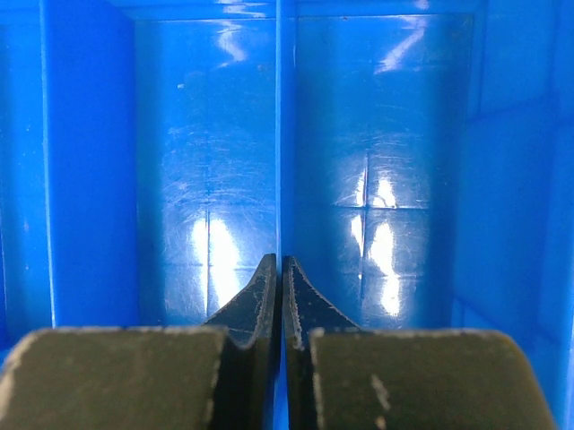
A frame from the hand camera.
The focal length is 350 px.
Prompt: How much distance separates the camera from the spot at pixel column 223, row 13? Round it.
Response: 17 centimetres

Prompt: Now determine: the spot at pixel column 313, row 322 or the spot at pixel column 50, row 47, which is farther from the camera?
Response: The spot at pixel column 50, row 47

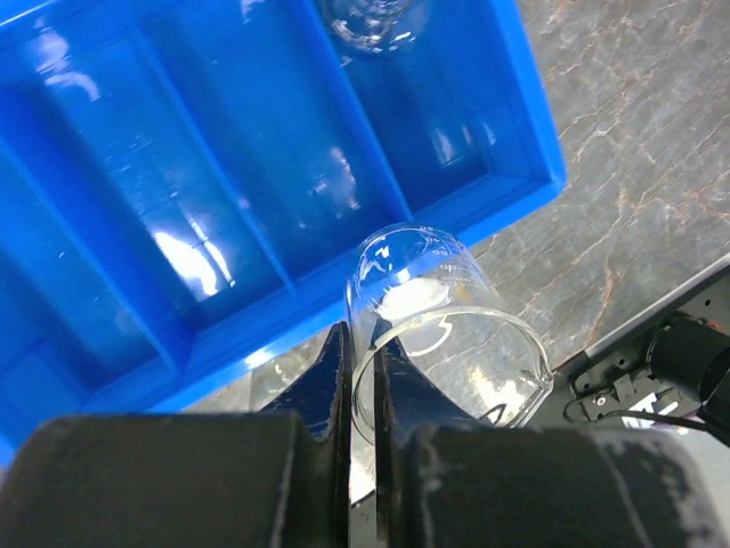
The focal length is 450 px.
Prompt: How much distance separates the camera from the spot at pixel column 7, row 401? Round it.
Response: 24 centimetres

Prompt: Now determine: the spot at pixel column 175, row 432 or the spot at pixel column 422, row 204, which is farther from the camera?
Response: The spot at pixel column 422, row 204

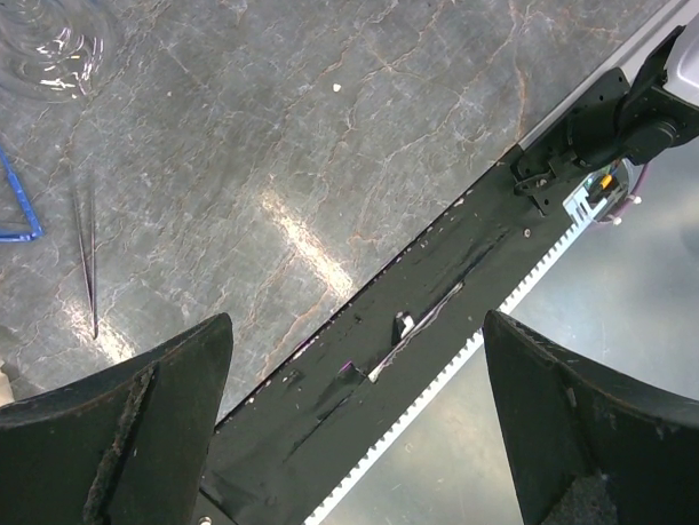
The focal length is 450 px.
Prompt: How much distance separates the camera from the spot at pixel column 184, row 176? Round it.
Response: 35 centimetres

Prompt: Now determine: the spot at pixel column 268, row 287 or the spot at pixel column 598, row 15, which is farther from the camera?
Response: The spot at pixel column 598, row 15

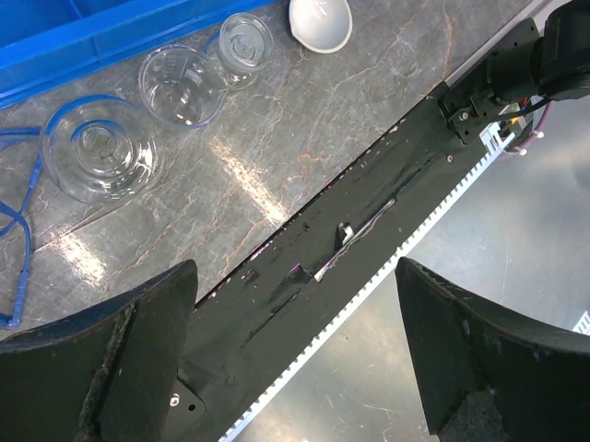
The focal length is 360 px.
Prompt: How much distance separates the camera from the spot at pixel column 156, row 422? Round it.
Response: 11 centimetres

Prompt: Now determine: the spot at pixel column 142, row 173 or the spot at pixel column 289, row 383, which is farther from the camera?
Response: The spot at pixel column 289, row 383

